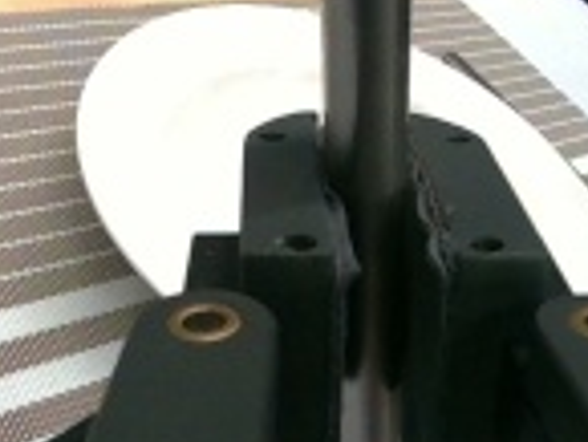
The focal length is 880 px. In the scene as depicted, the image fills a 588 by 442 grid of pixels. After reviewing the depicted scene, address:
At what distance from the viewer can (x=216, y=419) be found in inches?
2.49

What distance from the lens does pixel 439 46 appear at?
0.50 metres

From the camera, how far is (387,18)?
0.09 meters

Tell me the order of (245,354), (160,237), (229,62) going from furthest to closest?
1. (229,62)
2. (160,237)
3. (245,354)

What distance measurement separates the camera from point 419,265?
8.9 cm

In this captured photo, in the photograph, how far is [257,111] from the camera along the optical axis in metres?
0.37

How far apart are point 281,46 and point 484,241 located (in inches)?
12.04

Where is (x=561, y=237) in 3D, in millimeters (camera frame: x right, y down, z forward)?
(106, 6, 348)

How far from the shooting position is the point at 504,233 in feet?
0.28

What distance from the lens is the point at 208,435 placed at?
61 mm

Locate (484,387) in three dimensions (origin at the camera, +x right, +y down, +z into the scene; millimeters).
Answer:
(18, 16, 84)

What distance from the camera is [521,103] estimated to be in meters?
0.48

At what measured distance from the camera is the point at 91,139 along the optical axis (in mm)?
284

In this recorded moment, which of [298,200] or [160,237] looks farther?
[160,237]

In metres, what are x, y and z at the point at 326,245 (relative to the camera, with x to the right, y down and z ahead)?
(0.003, 0.002, 0.081)

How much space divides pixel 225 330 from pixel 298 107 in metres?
0.31

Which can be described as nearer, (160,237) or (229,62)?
(160,237)

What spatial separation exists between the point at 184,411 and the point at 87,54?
1.098 feet

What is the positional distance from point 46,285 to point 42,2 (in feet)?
0.62

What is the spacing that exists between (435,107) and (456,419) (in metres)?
0.31

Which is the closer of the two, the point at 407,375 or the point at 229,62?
the point at 407,375

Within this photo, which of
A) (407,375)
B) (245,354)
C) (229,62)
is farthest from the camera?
(229,62)
